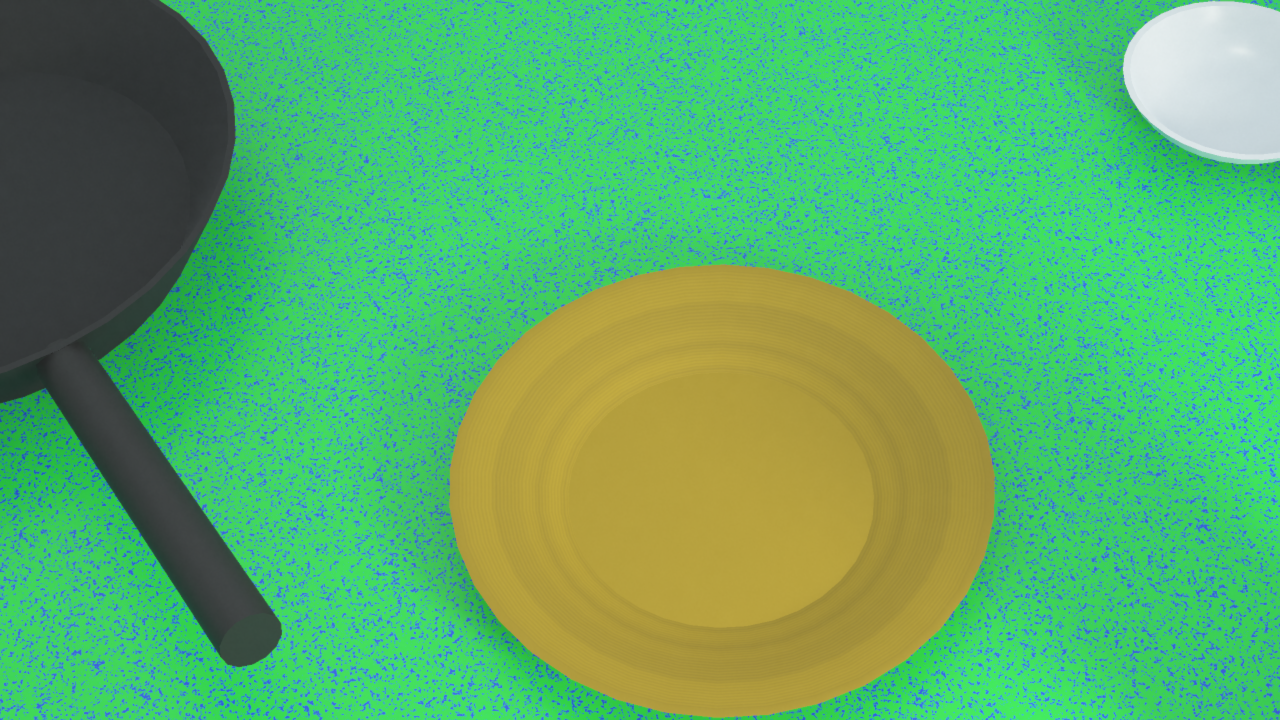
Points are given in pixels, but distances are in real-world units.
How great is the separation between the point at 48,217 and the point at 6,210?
19 millimetres

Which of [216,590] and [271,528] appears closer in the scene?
[216,590]

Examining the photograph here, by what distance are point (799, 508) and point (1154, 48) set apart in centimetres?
28.5

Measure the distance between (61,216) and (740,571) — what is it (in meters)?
0.335

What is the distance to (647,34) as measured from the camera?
901mm

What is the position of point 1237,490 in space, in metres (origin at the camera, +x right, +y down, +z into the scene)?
(0.224, 0.049, 0.741)

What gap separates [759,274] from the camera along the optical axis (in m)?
0.788

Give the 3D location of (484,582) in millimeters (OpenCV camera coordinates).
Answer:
(-55, 79, 704)

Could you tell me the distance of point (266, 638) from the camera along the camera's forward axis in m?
0.643

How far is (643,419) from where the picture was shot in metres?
0.764

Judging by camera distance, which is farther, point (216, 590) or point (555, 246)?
point (555, 246)

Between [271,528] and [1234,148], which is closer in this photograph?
[271,528]

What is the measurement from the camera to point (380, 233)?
32.74 inches

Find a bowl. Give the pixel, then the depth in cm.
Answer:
(1211, 79), 86.8 cm

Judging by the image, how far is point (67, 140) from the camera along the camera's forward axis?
0.864 m

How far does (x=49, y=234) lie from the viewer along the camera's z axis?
83.1 centimetres

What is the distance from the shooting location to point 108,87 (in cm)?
88.3

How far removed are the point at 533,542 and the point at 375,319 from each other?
134 millimetres
